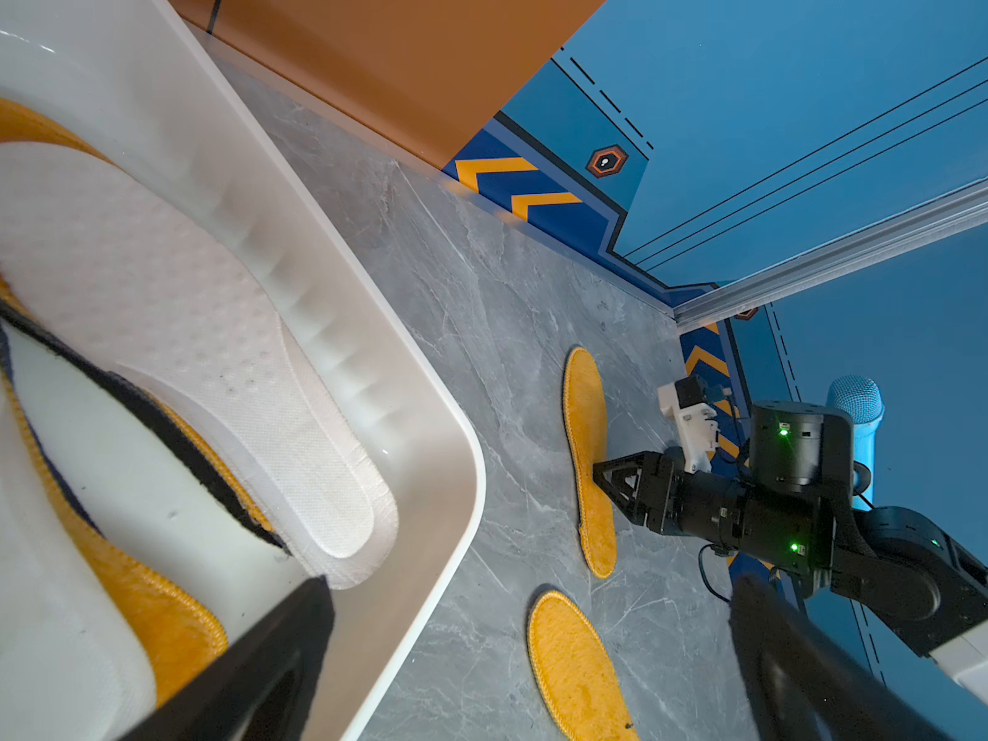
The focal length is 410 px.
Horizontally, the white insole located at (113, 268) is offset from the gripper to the left.
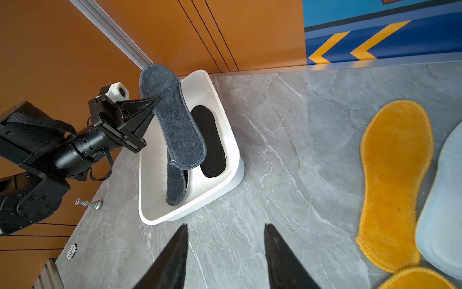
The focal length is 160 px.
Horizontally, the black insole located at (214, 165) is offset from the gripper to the left.
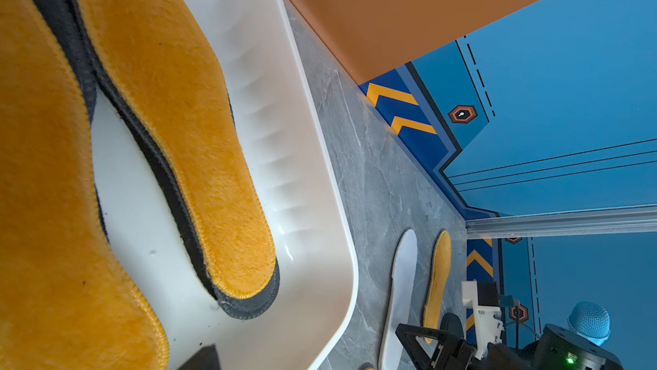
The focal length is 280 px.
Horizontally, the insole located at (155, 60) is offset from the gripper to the left.
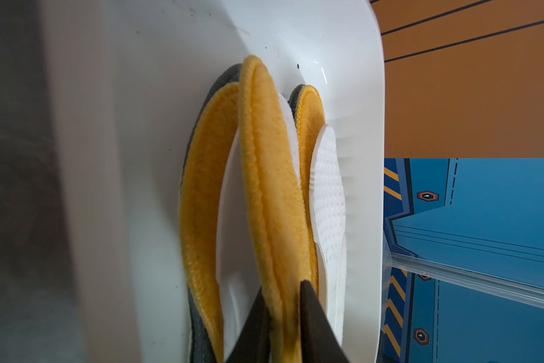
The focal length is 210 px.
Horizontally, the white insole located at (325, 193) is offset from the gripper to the right.
